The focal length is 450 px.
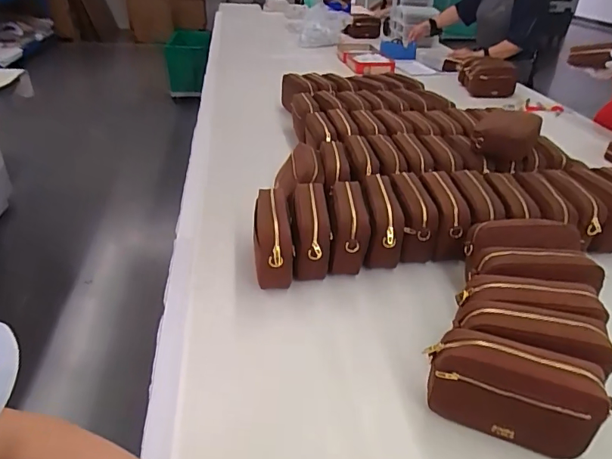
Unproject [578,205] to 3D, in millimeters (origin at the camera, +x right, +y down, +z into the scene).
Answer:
(531, -47, 871)

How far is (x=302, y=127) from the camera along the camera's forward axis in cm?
127.9

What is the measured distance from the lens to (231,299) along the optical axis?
0.808 meters

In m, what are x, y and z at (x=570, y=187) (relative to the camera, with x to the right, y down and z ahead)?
(0.535, -0.084, 0.905)

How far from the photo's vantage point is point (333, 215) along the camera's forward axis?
89.2 centimetres

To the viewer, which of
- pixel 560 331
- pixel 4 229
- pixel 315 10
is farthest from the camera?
pixel 315 10

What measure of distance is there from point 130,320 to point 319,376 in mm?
1722

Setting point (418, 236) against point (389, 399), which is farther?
point (418, 236)

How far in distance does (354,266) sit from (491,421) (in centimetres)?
35.0

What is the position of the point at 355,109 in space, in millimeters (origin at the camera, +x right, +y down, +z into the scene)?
(142, -347, 1298)

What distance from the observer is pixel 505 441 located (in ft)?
1.854

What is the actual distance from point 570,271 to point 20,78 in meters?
2.283

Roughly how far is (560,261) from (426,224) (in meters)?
0.227

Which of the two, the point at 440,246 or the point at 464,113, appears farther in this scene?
the point at 464,113

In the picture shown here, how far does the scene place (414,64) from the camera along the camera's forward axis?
210.1cm

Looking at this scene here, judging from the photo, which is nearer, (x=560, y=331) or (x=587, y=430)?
(x=587, y=430)

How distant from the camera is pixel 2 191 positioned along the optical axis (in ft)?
7.177

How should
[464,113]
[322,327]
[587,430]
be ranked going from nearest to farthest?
[587,430], [322,327], [464,113]

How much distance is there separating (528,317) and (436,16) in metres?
2.250

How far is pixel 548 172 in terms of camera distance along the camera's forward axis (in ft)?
3.155

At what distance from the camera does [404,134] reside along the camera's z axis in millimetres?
1126

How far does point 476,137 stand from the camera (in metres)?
1.023

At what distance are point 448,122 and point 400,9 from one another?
1.656 m
